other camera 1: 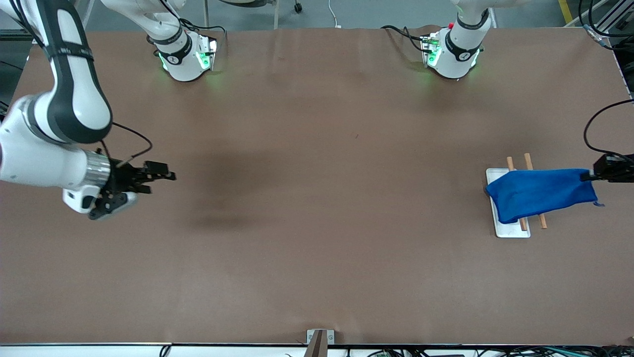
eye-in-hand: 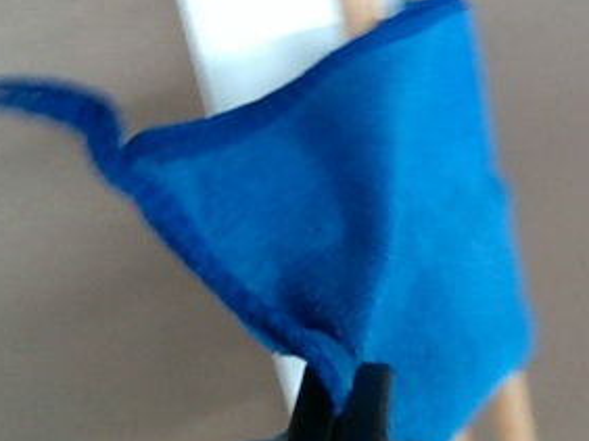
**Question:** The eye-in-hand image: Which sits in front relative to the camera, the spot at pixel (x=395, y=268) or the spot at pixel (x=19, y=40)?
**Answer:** The spot at pixel (x=395, y=268)

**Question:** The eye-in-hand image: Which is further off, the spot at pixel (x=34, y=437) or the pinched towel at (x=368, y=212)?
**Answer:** The spot at pixel (x=34, y=437)

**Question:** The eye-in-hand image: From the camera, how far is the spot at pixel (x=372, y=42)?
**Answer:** About 23.8 cm

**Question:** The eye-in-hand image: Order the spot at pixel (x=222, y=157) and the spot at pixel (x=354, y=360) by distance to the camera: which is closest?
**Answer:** The spot at pixel (x=354, y=360)

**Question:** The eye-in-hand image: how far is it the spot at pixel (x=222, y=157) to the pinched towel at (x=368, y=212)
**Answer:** About 3.9 cm

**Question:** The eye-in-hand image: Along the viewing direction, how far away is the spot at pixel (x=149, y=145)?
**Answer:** About 20.1 cm

